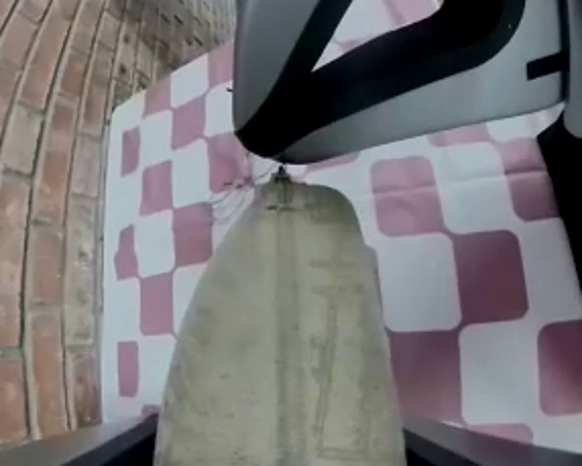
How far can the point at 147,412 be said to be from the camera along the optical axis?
0.354 metres

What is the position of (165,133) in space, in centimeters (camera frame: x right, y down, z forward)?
(-19.3, -16.0, 45.1)

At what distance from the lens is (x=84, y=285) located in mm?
409

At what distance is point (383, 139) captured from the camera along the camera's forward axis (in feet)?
0.306

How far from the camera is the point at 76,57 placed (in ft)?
1.542

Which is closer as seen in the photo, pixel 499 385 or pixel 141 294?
pixel 499 385

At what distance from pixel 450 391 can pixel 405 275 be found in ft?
0.392

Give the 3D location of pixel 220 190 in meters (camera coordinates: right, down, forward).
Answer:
(-0.089, -0.056, 0.387)

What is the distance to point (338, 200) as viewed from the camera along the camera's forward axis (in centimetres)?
12.2

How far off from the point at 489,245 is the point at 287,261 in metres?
0.257

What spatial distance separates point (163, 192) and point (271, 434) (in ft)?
1.369

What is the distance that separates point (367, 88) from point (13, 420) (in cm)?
47.8

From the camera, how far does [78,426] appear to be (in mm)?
326

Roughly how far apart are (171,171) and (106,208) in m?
0.151

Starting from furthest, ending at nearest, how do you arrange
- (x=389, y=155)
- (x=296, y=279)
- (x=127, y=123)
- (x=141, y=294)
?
(x=127, y=123), (x=141, y=294), (x=389, y=155), (x=296, y=279)

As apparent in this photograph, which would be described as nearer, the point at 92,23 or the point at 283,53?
the point at 283,53

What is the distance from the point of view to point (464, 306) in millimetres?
269

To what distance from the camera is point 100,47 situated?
535 mm

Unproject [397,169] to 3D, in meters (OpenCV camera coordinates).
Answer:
(0.112, -0.067, 0.317)

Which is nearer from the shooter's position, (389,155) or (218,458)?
(218,458)

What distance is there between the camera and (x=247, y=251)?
0.103 meters

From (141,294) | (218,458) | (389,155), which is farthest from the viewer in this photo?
(141,294)

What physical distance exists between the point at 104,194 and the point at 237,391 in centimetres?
52.3
